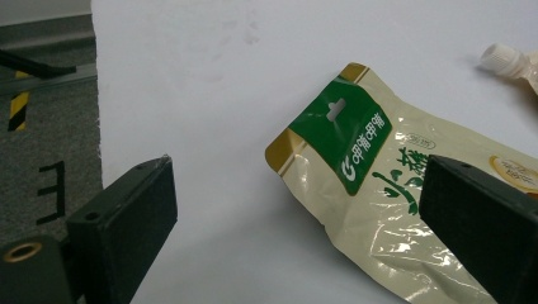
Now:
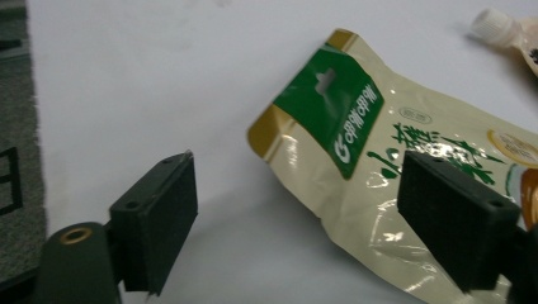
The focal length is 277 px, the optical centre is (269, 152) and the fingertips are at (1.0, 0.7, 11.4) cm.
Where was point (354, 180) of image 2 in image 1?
[358, 196]
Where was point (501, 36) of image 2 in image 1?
[509, 68]
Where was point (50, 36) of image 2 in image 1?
[111, 69]
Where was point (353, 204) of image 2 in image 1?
[356, 217]
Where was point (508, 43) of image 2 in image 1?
[517, 75]
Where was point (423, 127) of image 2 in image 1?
[427, 151]
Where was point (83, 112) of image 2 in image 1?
[133, 131]
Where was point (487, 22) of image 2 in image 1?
[495, 55]
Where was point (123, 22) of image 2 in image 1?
[169, 58]
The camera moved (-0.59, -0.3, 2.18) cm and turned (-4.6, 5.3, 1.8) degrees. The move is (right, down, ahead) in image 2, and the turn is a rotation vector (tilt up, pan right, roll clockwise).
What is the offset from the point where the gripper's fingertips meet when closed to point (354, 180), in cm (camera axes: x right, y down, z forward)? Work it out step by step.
In image 1: (358, 196)
Lens distortion: small
Without the rotation = (358, 196) rotated by (4.6, -5.3, -1.8) degrees = (331, 170)
Disparity in x = 331 - 354 = -23 px
Pixels from centre = 331 - 269 = 62 px
Depth = (focal length × move right - pixels from centre × move ahead) / disparity = (277 × (-0.59) - 62 × 2.18) / (-23) = (-163.43 - 135.16) / (-23) = -298.59 / (-23) = 13.0 cm
Right of the camera = (x - centre x) × depth / focal length = (354 - 269) × 13.0 / 277 = 4.0 cm
Down from the camera = (y - centre y) × depth / focal length = (180 - 152) × 13.0 / 277 = 1.3 cm
From the fingertips = (right, down, depth) - fingertips = (4.0, 1.3, 13.0) - (1.0, 0.7, 11.4) = (3.0, 0.6, 1.6) cm
Would the fingertips close on that exact spot? maybe
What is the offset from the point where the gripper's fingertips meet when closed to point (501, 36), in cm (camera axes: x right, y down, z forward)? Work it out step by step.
In image 1: (509, 68)
Lens distortion: small
Without the rotation = (509, 68) rotated by (4.6, -5.3, -1.8) degrees = (470, 43)
Disparity in x = 470 - 501 = -31 px
Pixels from centre = 470 - 269 = 201 px
Depth = (focal length × move right - pixels from centre × move ahead) / disparity = (277 × (-0.59) - 201 × 2.18) / (-31) = (-163.43 - 438.18) / (-31) = -601.61 / (-31) = 19.4 cm
Right of the camera ≈ 16.5 cm
Down from the camera ≈ -8.3 cm
From the fingertips = (right, down, depth) - fingertips = (16.5, -8.3, 19.4) - (1.0, 0.7, 11.4) = (15.5, -9.0, 8.0) cm
Would the fingertips close on that exact spot? no
